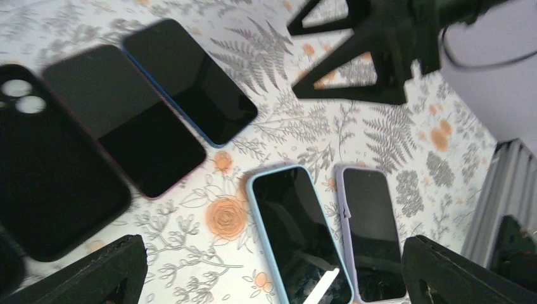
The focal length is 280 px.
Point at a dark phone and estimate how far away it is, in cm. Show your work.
Location: (123, 113)
Opposite edges: (75, 56), (180, 179)
Apparent size = sqrt((180 - 75)^2 + (179 - 56)^2) = 162 px
Actual size ≈ 14.4 cm
Depth = focal length * actual size / apparent size = 280 * 14.4 / 162 = 24.9 cm
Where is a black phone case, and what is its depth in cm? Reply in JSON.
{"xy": [66, 193], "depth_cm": 20.9}
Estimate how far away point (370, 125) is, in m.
0.39
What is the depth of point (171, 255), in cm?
23.0
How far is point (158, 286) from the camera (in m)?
0.22
